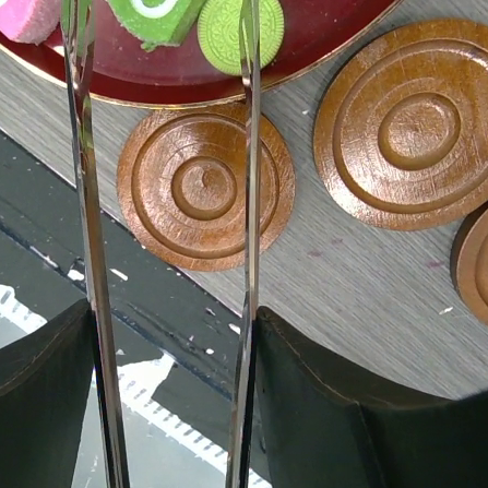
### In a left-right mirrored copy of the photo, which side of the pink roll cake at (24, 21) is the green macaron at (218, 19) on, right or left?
Left

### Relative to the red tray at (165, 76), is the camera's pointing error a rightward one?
Yes

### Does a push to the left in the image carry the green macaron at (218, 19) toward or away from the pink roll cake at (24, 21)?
Toward

